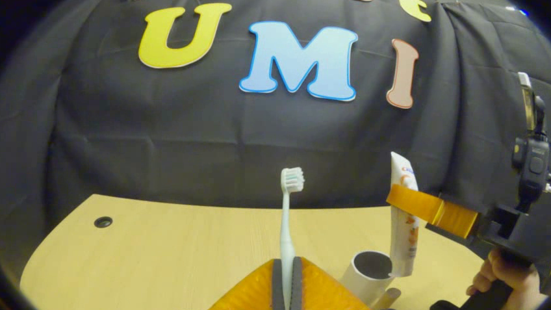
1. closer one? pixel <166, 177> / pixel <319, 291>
Should be pixel <319, 291>.
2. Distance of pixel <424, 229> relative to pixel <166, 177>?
Around 960mm, point to point.
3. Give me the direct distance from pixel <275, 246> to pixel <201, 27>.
Close to 850mm.
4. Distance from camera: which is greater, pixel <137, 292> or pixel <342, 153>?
Pixel <342, 153> is more distant.
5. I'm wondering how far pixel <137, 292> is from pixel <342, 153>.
approx 785mm
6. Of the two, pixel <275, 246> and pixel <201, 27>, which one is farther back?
That's pixel <201, 27>.
